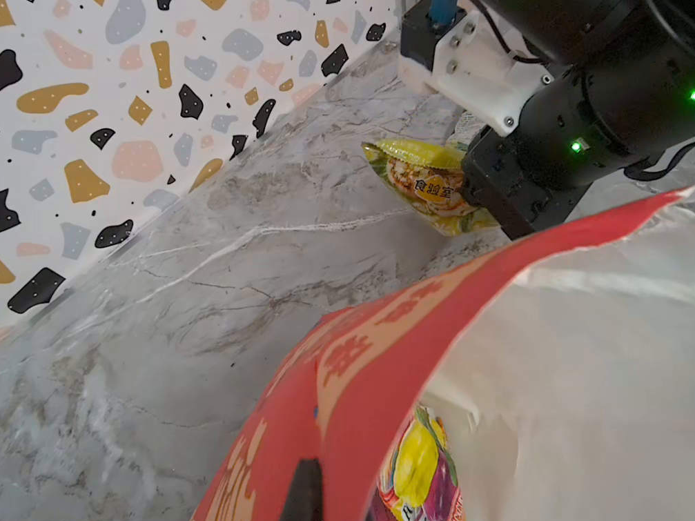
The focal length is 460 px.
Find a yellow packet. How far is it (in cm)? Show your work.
Location: (425, 184)
Edge pixels: (411, 206), (461, 149)
Span in the image = √((461 - 411)² + (206 - 149)²) = 76 px
Real span ≈ 5.6 cm
Depth = focal length · real span / span in the image = 460 · 5.6 / 76 = 33.9 cm
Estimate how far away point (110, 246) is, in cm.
56.9
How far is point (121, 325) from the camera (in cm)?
46.1
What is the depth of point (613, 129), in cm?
20.7
